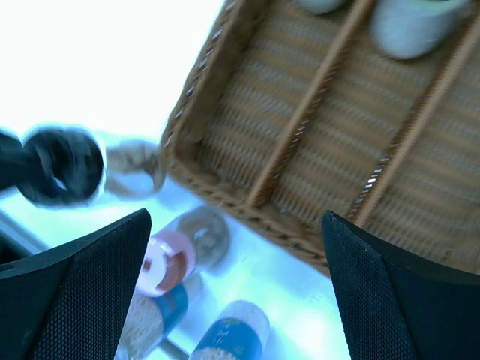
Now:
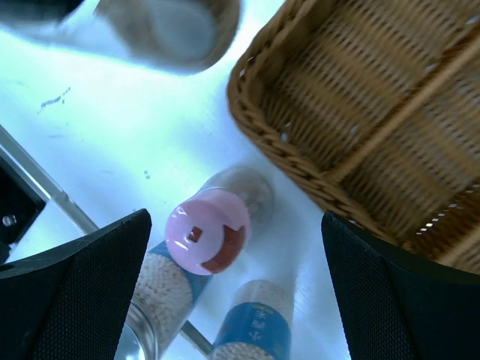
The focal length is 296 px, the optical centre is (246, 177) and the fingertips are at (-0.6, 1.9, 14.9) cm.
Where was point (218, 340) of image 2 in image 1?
[195, 349]
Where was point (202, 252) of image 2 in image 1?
[155, 277]
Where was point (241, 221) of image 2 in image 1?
[181, 248]
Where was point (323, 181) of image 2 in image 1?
[242, 205]
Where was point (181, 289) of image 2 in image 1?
[150, 312]
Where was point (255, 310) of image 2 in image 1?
[223, 323]
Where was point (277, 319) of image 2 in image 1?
[243, 328]
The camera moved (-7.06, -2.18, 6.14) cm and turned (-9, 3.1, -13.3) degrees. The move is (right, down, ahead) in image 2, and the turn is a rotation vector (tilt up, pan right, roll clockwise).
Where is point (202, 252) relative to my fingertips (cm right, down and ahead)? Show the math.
Same point in image 1: (155, 277)
Lens distortion: small
With the camera's turn undone = (155, 277) rotated by (9, -3.1, 13.3) degrees = (126, 205)
Shift in x = 126 - 202 = -76 px
Pixels from centre = 126 - 246 = -120 px
Depth = (focal length * move right - pixels from centre * move ahead) / shift = (296 * (-7.06) - (-120) * 6.14) / (-76) = (-2089.76 - (-736.8)) / (-76) = -1352.96 / (-76) = 17.8 cm
Right of the camera = (x - centre x) * depth / focal length = (202 - 246) * 17.8 / 296 = -2.6 cm
Down from the camera = (y - centre y) * depth / focal length = (252 - 177) * 17.8 / 296 = 4.5 cm
From the fingertips = (right, down, depth) - fingertips = (-2.6, 4.5, 17.8) - (-0.6, 1.9, 14.9) = (-2.0, 2.6, 2.9) cm
Between the fingers? no
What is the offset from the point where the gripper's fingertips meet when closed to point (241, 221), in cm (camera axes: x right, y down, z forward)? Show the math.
Same point in image 1: (181, 248)
Lens distortion: small
With the camera's turn undone = (181, 248) rotated by (9, -3.1, 13.3) degrees = (156, 183)
Shift in x = 156 - 241 = -85 px
Pixels from centre = 156 - 246 = -90 px
Depth = (focal length * move right - pixels from centre * move ahead) / shift = (296 * (-7.06) - (-90) * 6.14) / (-85) = (-2089.76 - (-552.6)) / (-85) = -1537.16 / (-85) = 18.1 cm
Right of the camera = (x - centre x) * depth / focal length = (241 - 246) * 18.1 / 296 = -0.3 cm
Down from the camera = (y - centre y) * depth / focal length = (221 - 177) * 18.1 / 296 = 2.7 cm
From the fingertips = (right, down, depth) - fingertips = (-0.3, 2.7, 18.1) - (-0.6, 1.9, 14.9) = (0.3, 0.8, 3.2) cm
Between the fingers? no
